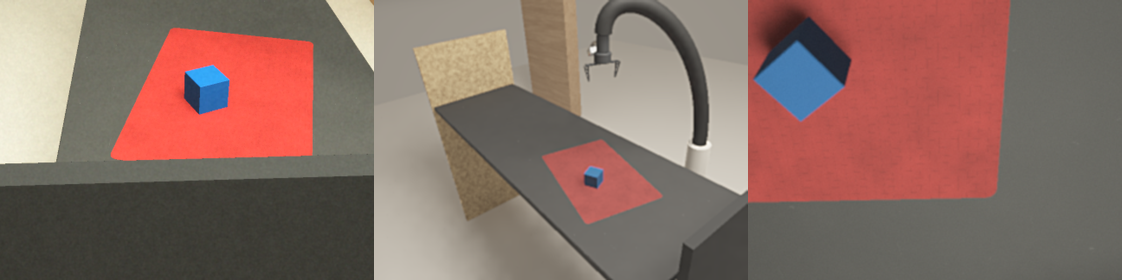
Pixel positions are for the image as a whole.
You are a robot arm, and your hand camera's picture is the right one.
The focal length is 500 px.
distance from camera to the block at pixel column 804, row 70? No need to be exact. Tell me briefly. Looks like 16 inches.
In the actual world, the surface at column 1009, row 235 is how far from the surface at column 796, row 68? No need to be exact. Answer in a sentence. The distance is about 13 inches.
Could you work out the distance between the surface at column 754, row 20 and the block at pixel column 804, row 70? No need to be exact. Tell me briefly. About 3 inches.
Estimate how far from the lens the surface at column 859, row 261 is. No need to be exact. Tell me briefly. Somewhere near 24 inches.
distance the surface at column 780, row 116 and the surface at column 859, row 261
No need to be exact. Tell me briefly. roughly 9 inches
depth from camera for the surface at column 780, row 116
No need to be exact. Answer in a sentence. Its depth is about 19 inches.
How far away from the viewer does the surface at column 796, row 68 sit? No need to be exact. Tell me briefly. Approximately 15 inches.
